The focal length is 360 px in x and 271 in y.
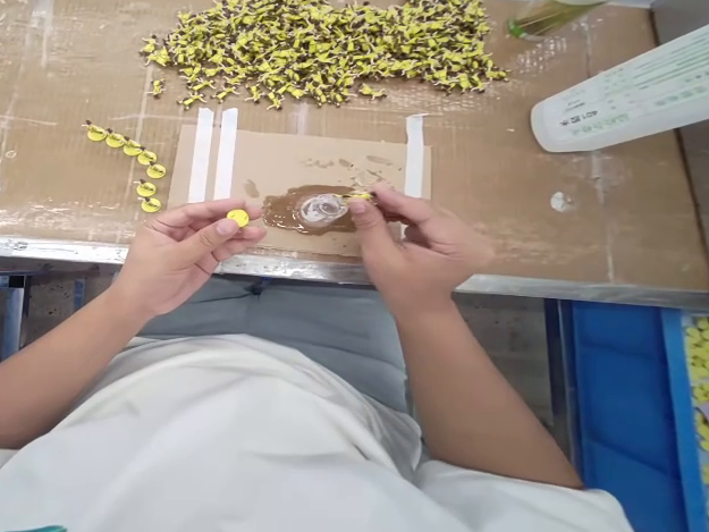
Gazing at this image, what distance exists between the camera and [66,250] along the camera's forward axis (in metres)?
0.25

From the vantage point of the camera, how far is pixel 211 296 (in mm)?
430

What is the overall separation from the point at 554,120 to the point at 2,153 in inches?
20.44

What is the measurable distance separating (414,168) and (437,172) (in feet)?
0.08

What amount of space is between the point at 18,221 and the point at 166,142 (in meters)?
0.17

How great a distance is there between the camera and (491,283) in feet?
1.37

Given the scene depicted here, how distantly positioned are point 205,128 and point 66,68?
168mm

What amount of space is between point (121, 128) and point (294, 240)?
0.721 feet

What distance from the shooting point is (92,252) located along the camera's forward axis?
263mm

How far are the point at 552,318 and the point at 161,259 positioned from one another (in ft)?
2.26

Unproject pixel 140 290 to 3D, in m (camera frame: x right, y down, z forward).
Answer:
(-0.147, 0.029, 0.235)

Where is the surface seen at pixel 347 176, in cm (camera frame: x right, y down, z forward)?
(-0.3, -11.1, 35.6)

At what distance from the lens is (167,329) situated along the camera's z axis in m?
0.39

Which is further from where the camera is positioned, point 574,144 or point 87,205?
point 574,144

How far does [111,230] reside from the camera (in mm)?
268

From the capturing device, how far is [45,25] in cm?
22.7

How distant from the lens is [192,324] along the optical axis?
0.40m

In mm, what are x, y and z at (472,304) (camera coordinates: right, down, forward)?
(314, 139, 1374)

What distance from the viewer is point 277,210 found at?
1.081ft
